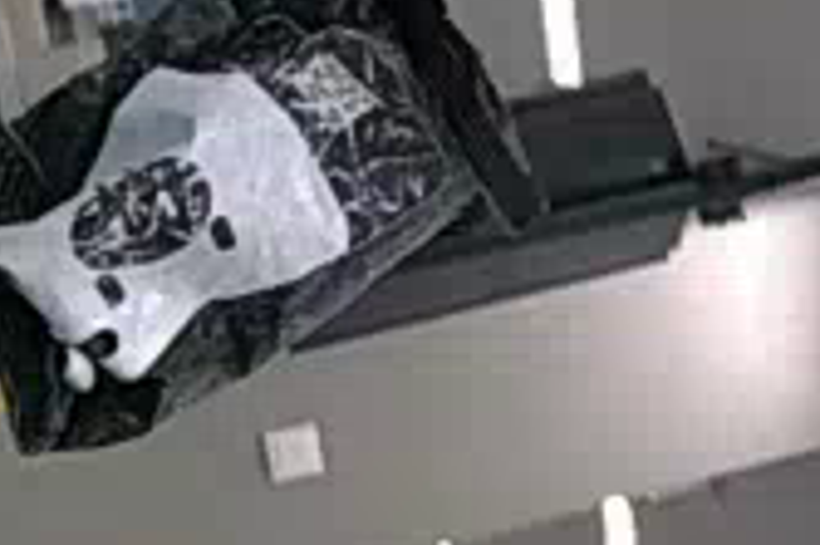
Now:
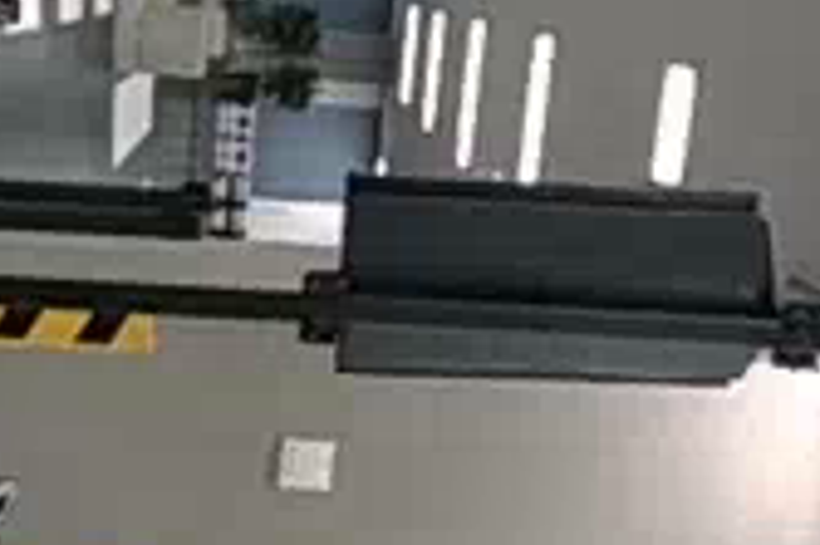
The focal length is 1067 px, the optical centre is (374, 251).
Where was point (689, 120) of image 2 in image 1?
[574, 18]
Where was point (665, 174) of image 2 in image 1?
[564, 75]
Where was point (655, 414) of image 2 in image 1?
[609, 306]
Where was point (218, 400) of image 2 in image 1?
[189, 415]
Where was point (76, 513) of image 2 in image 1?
out of view
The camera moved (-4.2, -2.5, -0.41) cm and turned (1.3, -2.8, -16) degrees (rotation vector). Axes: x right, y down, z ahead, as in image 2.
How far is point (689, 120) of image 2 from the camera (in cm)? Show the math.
In image 1: (574, 18)
Lens distortion: small
With the camera's turn undone = (574, 18) rotated by (-1.3, 2.8, 16) degrees = (681, 112)
Parallax in x = 681 − 689 = -8 px, too small to triangulate
Depth ≈ 427.6 cm
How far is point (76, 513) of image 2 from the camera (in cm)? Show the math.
In image 1: out of view, so can't triangulate
Depth ≈ 247.9 cm
